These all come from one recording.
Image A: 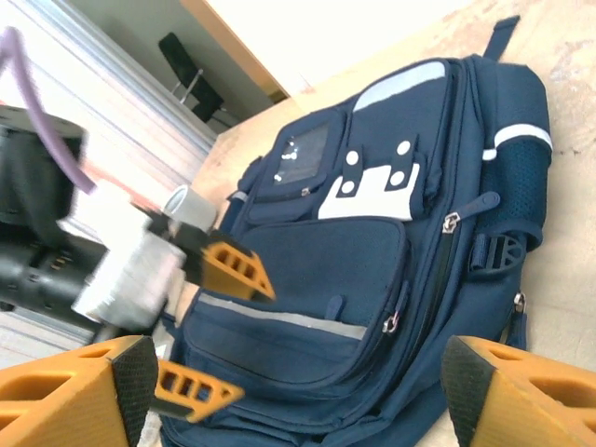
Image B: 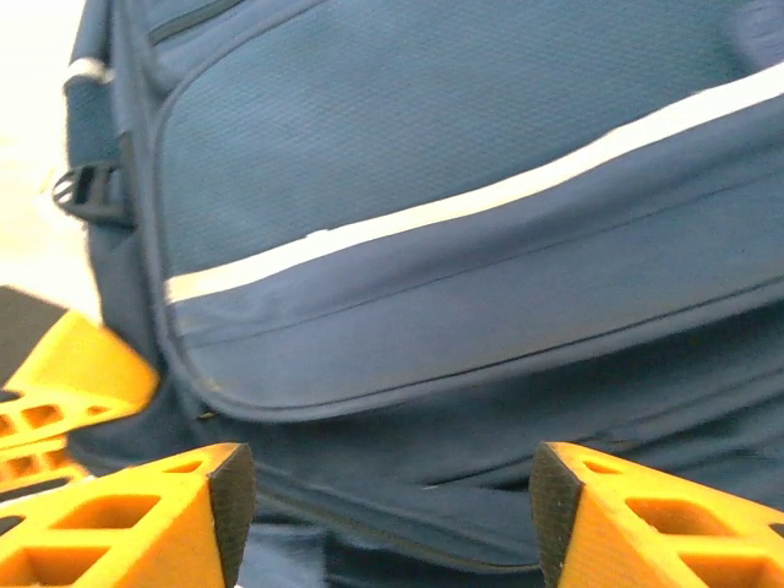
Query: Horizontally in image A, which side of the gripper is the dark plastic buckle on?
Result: right
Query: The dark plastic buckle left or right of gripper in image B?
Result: left
